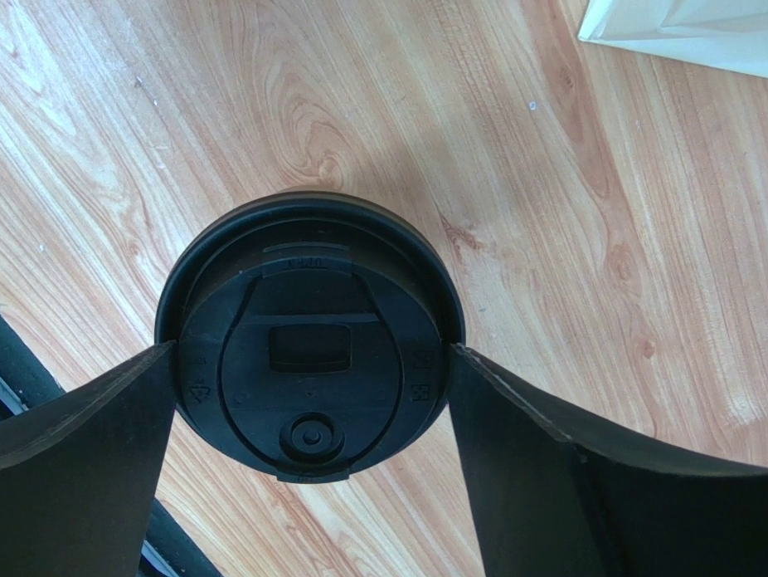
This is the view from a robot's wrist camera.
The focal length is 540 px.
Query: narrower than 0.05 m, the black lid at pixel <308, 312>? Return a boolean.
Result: False
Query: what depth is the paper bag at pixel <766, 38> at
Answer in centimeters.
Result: Maybe 20.5 cm.
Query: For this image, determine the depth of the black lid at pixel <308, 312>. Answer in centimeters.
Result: Maybe 13.4 cm.
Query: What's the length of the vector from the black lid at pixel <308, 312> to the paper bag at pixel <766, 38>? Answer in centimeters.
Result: Approximately 21.7 cm.
